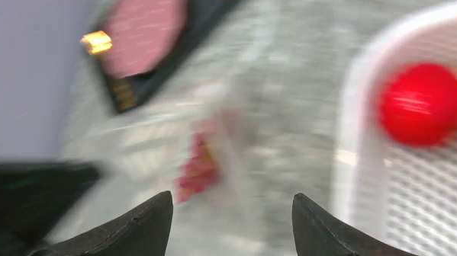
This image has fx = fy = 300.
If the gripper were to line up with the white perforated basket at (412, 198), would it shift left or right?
Looks like right.
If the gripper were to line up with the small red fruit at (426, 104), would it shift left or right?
Looks like right.
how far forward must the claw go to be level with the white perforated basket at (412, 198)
About 3.4 inches along the axis.
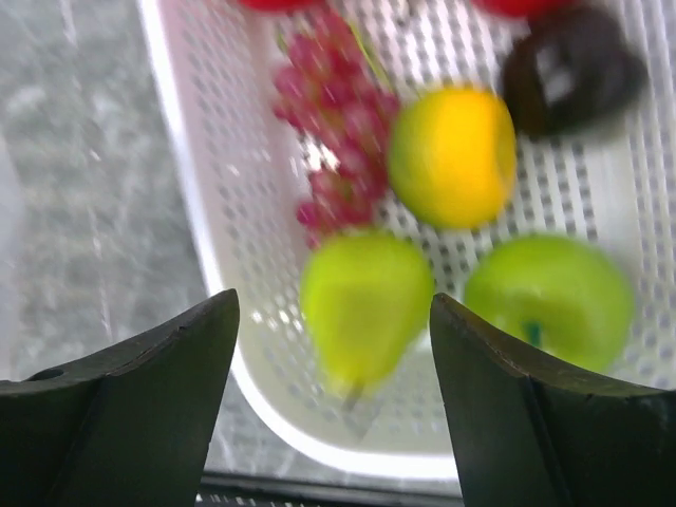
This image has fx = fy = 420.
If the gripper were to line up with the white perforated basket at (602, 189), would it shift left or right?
Looks like right.
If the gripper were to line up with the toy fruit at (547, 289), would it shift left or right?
Looks like right.
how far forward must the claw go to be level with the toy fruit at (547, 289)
About 1.0 inches along the axis.
